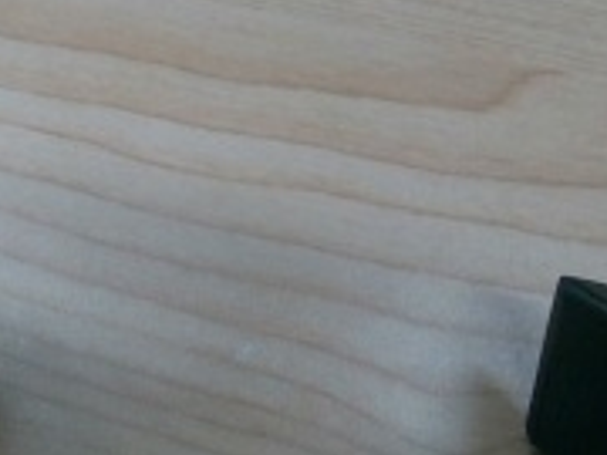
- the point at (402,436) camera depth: 0.105 m.
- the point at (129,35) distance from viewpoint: 0.136 m.
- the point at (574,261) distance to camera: 0.124 m.
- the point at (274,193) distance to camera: 0.122 m.
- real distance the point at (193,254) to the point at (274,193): 0.018 m.
